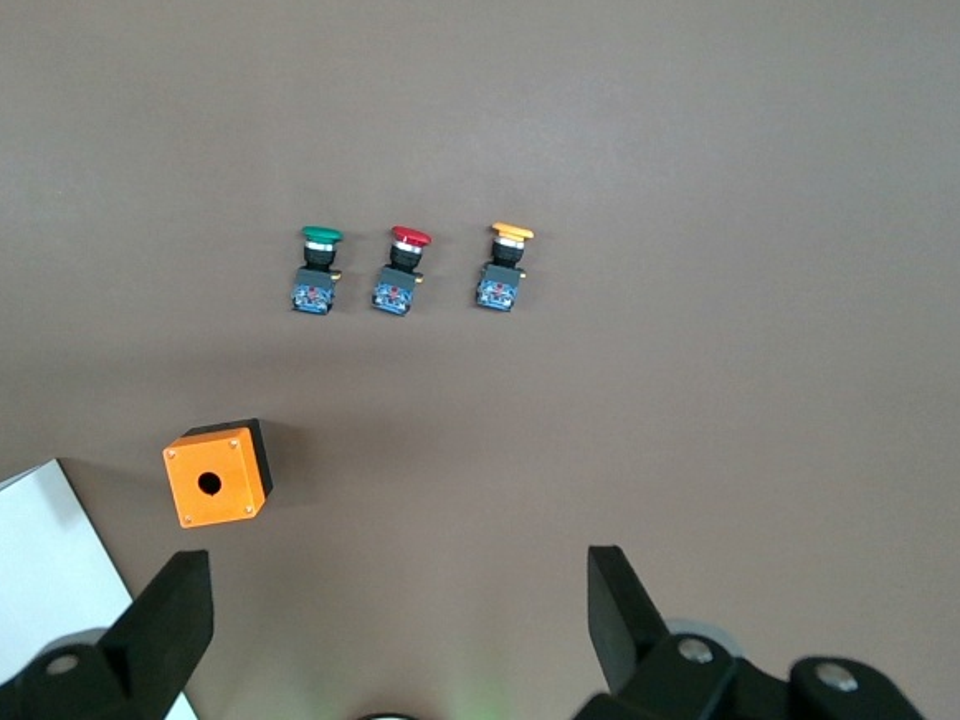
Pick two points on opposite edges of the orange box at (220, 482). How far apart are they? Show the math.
Real size ~ 9.0 cm
Endpoints: (208, 427), (229, 520)
Size in the image = sqrt((229 - 208)**2 + (520 - 427)**2) = 95 px
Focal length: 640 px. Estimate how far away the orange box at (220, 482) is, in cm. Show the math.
Distance = focal length * real size / size in the image = 640 * 9.0 / 95 = 60.6 cm
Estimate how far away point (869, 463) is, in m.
0.637
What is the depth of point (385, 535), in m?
0.653
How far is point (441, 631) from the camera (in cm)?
66.9
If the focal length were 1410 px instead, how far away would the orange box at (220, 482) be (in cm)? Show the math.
Distance = focal length * real size / size in the image = 1410 * 9.0 / 95 = 133.6 cm
